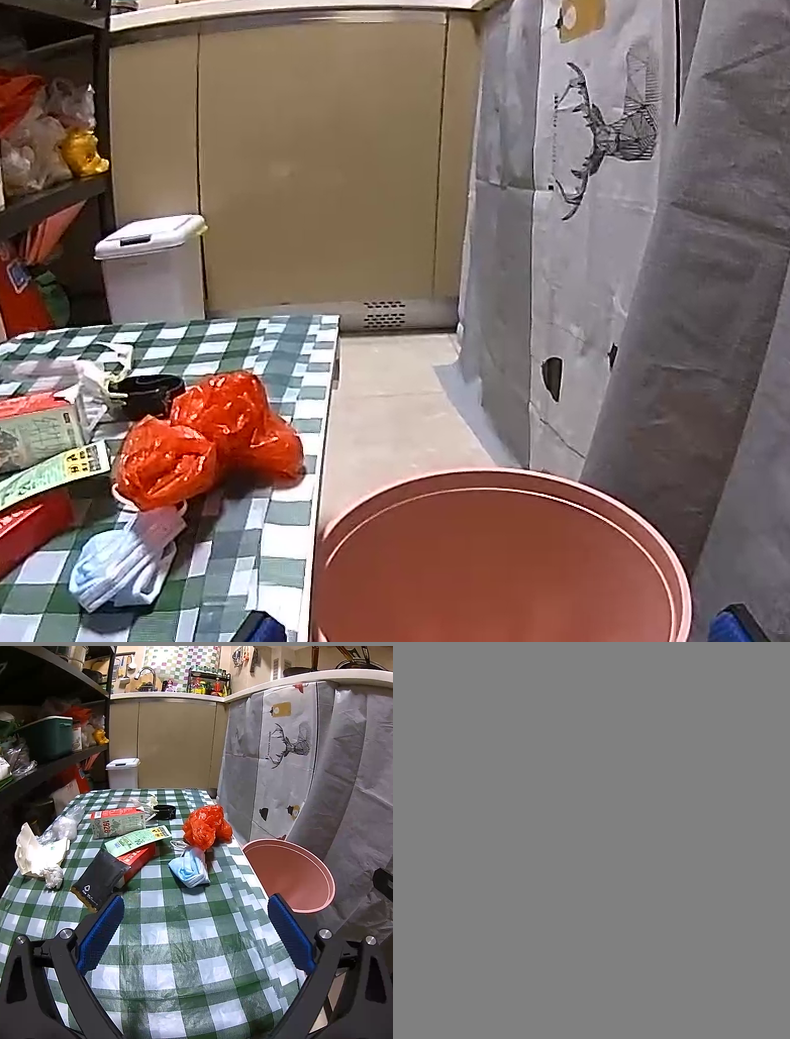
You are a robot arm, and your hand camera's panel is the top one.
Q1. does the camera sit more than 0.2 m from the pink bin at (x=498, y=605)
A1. Yes

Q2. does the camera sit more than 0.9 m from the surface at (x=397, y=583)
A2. No

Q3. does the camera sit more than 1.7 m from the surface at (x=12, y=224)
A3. No

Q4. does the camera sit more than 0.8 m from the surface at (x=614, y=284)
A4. No

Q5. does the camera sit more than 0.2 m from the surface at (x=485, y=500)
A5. Yes

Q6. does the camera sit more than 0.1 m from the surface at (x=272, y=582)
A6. Yes

